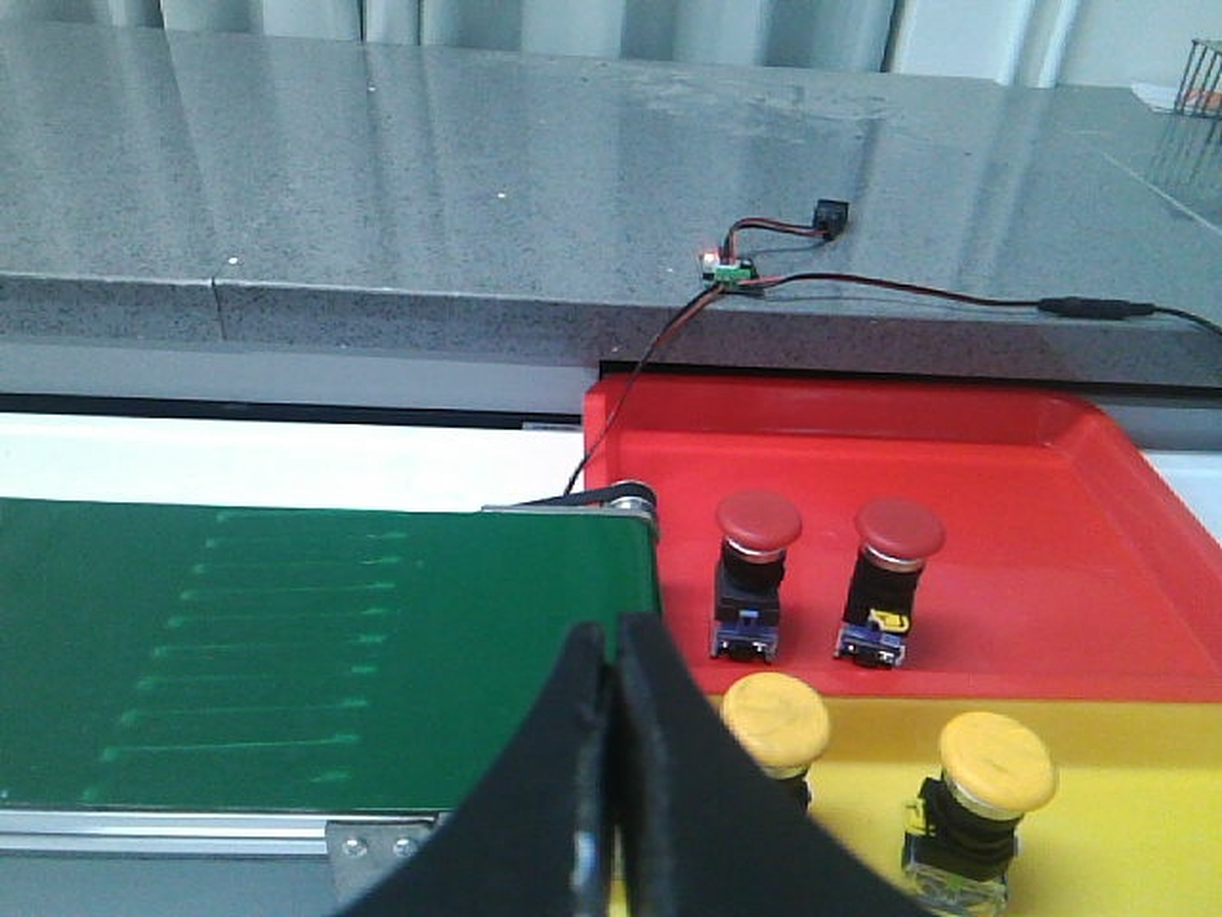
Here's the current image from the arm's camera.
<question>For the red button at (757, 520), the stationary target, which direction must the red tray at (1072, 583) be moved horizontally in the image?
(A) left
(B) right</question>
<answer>A</answer>
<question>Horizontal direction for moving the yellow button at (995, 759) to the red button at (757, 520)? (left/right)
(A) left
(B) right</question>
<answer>A</answer>
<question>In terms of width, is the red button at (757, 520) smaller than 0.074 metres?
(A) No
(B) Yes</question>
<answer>B</answer>
